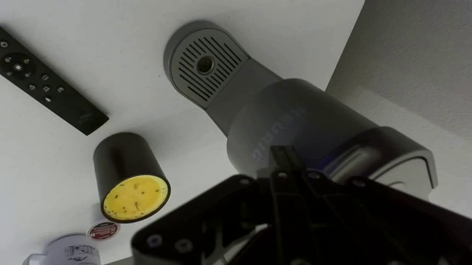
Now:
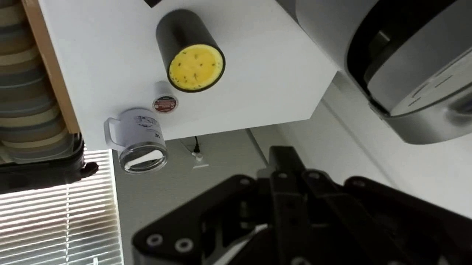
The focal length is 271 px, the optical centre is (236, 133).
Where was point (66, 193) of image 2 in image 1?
out of view
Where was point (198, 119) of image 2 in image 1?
hidden
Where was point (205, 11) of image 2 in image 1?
[149, 131]
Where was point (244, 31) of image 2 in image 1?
[192, 144]
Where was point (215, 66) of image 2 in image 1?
[160, 191]
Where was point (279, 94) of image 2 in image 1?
hidden
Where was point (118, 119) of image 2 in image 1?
[43, 254]
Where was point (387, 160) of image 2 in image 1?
hidden
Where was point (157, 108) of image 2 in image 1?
[93, 236]
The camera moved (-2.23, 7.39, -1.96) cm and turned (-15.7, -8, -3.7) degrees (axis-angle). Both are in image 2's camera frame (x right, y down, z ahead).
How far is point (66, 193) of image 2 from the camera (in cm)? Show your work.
Match in image 1: out of view, so can't triangulate
Depth by eye ~ 96.2 cm
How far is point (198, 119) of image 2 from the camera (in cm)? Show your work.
Match in image 1: hidden, so can't triangulate
Depth by eye ~ 65.2 cm
